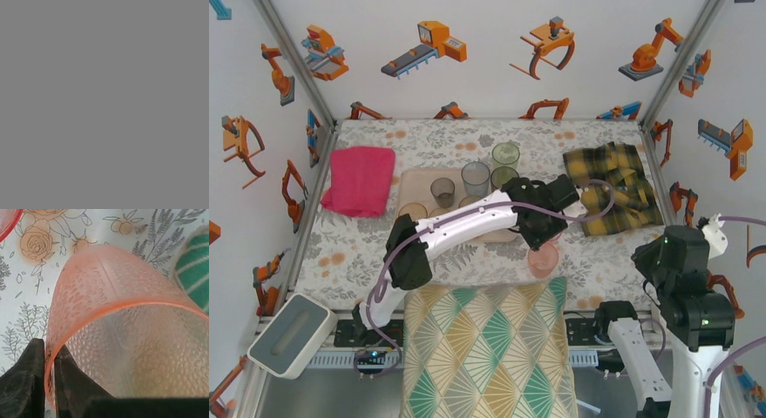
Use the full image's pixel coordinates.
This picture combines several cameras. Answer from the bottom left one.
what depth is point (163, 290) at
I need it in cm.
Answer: 13.2 centimeters
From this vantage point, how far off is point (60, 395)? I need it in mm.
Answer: 88 millimeters
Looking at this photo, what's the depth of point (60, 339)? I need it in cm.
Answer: 12.1 centimeters
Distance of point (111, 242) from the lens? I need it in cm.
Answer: 26.4 centimeters
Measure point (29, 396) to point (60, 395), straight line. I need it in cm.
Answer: 1.1 centimeters
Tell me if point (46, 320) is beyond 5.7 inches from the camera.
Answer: yes
